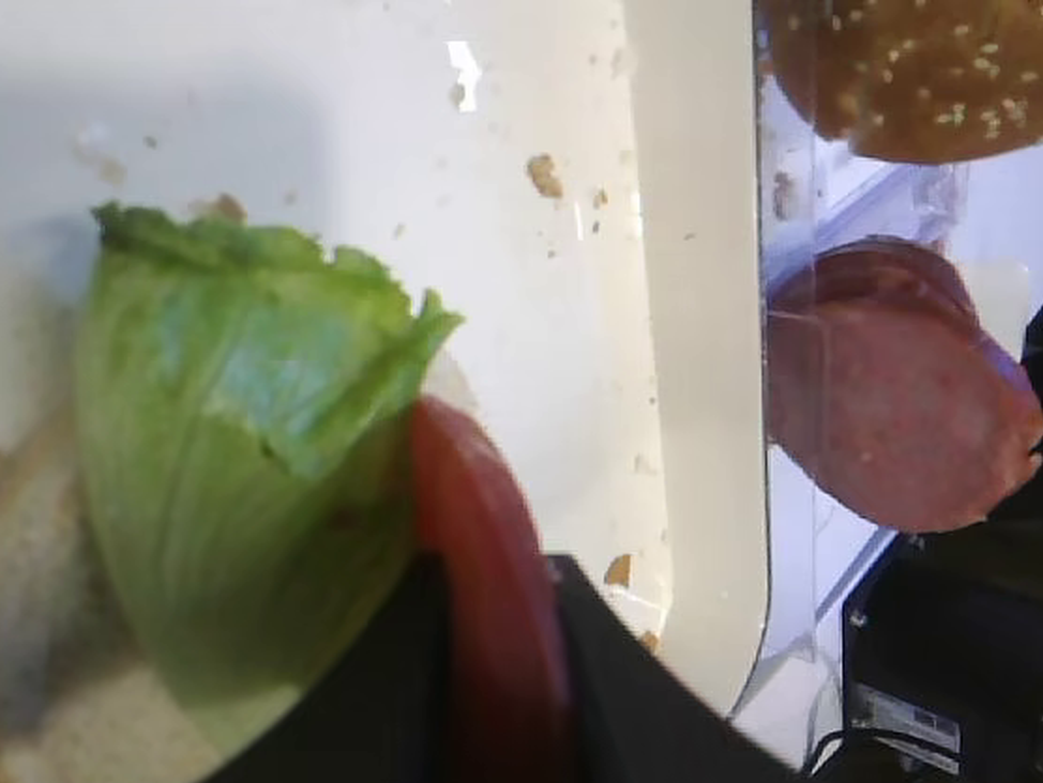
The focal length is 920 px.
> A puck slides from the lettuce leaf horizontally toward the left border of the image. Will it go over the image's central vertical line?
no
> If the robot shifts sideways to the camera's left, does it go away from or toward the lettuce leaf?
toward
